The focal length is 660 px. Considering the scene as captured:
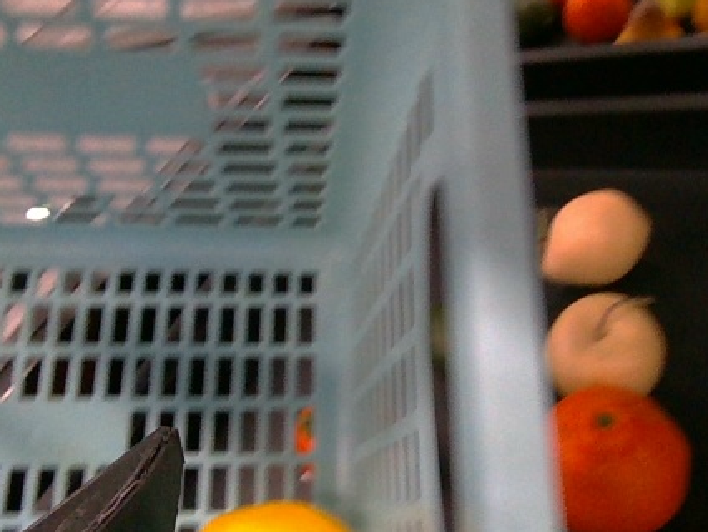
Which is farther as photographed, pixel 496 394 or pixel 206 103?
pixel 206 103

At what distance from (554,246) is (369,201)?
12.66 inches

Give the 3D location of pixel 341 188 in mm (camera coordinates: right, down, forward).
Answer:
(-5, -36, 314)

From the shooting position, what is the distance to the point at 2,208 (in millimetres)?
325

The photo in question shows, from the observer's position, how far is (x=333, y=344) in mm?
350

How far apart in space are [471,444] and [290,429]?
20.2cm

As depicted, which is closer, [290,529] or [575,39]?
[290,529]

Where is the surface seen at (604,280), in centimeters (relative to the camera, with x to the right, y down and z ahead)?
(21.6, 1.2, 55.9)

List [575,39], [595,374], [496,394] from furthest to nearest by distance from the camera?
[575,39] → [595,374] → [496,394]

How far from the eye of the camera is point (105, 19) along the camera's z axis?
0.734 feet

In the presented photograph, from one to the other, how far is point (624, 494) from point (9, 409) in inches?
13.36

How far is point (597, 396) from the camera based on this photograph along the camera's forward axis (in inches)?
16.06

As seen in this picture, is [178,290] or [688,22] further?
[688,22]

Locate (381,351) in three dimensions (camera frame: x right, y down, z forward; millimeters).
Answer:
(11, 35, 267)

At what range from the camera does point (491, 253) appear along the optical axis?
0.17 m

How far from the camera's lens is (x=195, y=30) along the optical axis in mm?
227

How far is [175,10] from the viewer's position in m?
0.22

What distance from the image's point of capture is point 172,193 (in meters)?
0.32

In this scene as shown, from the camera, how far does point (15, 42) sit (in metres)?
0.23

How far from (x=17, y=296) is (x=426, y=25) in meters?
0.26

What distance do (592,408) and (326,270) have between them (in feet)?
0.62

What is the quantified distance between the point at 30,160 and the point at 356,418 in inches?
7.20

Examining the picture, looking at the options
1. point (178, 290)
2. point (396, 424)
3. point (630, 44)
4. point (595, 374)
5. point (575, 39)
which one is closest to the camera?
point (396, 424)
